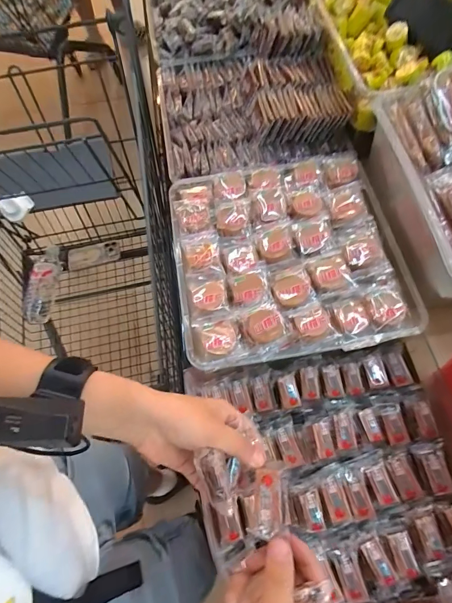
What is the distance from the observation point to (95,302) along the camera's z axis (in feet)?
3.05

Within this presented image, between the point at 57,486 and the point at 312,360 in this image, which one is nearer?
the point at 57,486

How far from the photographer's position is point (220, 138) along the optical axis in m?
0.58

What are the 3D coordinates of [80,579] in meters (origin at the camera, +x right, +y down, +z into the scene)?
(-0.130, 0.247, 0.306)

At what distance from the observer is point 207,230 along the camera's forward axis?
49.3 centimetres

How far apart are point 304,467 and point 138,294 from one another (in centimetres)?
66.1

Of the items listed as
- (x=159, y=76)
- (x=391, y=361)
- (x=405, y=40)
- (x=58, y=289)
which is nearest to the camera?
(x=391, y=361)

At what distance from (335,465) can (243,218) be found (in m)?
0.34

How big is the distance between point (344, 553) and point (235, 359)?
23.2 centimetres

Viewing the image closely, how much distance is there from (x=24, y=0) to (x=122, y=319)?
126.4cm

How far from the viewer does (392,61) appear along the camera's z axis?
505 mm

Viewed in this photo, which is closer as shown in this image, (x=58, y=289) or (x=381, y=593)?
(x=381, y=593)

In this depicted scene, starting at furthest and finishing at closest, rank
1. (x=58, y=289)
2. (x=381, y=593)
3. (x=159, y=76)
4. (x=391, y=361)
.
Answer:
(x=58, y=289)
(x=159, y=76)
(x=391, y=361)
(x=381, y=593)

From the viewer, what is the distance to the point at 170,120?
0.60 metres

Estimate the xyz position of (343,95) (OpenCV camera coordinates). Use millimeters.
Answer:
(197, -347, 578)

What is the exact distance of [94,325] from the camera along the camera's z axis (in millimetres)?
892

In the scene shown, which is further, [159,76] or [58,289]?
[58,289]

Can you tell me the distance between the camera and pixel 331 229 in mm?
474

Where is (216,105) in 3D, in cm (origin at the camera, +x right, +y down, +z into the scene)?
(-1.8, -34.8, 61.1)

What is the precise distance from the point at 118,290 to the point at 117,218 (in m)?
0.20

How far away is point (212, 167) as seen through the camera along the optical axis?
55.4cm

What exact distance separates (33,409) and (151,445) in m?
0.10

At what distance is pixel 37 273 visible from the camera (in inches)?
34.75
